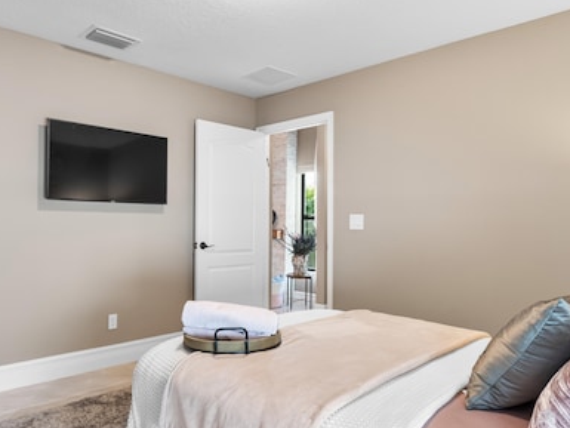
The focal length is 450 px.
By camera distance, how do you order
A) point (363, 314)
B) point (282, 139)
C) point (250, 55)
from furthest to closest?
point (282, 139) > point (250, 55) > point (363, 314)

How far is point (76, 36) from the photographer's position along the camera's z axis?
3.10 meters

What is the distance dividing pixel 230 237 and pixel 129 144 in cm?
125

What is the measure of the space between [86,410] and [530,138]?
3.20 meters

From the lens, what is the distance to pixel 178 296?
395 centimetres

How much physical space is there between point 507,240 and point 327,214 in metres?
1.43

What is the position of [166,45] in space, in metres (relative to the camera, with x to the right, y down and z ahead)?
(-0.86, -1.21, 3.28)

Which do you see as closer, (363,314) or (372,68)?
(363,314)

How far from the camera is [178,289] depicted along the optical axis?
3.95 meters

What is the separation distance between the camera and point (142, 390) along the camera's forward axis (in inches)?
62.4

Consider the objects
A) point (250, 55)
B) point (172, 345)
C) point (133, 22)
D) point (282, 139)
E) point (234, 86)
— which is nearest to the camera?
point (172, 345)

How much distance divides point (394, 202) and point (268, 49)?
149 centimetres

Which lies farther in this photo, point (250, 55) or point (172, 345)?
point (250, 55)

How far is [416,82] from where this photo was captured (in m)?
3.53

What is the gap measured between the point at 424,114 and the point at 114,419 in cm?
293

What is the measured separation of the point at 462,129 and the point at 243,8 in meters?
1.70

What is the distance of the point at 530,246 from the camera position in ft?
9.82

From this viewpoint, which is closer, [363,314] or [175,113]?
[363,314]

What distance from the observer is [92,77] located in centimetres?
341

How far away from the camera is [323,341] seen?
6.04 feet

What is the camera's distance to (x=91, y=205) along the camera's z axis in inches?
133

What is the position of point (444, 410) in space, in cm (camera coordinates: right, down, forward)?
(44, 54, 126)

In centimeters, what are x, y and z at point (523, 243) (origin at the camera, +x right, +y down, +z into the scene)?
(151, 20, 302)
